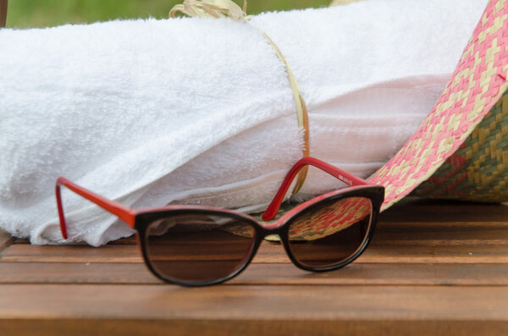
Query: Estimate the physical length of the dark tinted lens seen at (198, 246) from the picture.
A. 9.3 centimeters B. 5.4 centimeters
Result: B.
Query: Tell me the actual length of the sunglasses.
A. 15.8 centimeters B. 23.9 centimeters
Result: A.
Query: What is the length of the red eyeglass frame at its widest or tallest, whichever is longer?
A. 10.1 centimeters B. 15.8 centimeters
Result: B.
